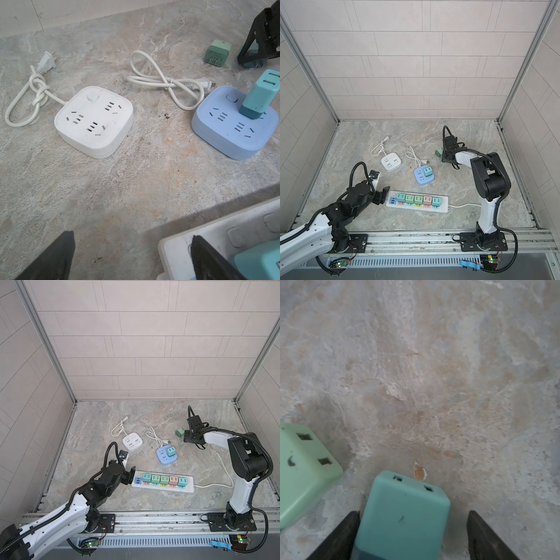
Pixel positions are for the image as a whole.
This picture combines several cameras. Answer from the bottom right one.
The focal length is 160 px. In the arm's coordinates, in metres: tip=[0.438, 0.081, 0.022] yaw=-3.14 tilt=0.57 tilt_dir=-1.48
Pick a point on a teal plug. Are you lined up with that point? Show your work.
Teal plug: pixel (404, 505)
Spot straight below the gripper: (407, 520)
Gap right in the image ~ -0.001 m
Gap up in the image ~ 0.014 m
Image right, in the arm's axes = (cos(yaw), sin(yaw)) = (cos(-3.14), sin(-3.14)) = (-1.000, -0.002)
Image up, in the arm's axes = (-sin(yaw), cos(yaw)) = (0.002, -1.000)
Move = gap right * image right + gap up * image up = -0.001 * (-1.000, -0.002) + 0.014 * (0.002, -1.000) = (0.001, -0.014) m
New position = tip + move = (0.438, 0.081) + (0.001, -0.014) = (0.439, 0.067) m
Distance to move = sqrt(0.001**2 + (-0.014)**2) = 0.014 m
Lined up (within 0.02 m)? 0.014 < 0.02, so yes
